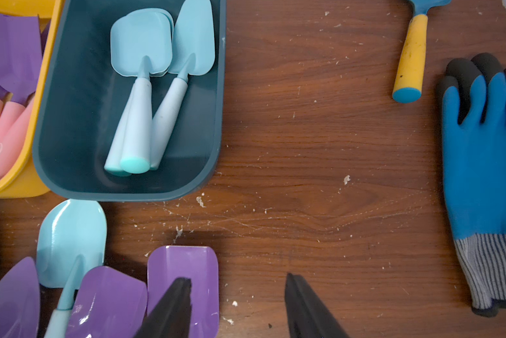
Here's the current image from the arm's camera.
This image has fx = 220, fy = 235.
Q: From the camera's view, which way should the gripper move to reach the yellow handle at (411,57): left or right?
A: right
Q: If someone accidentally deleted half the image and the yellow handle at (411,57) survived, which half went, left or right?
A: left
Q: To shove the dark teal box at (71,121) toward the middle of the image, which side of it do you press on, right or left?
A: left
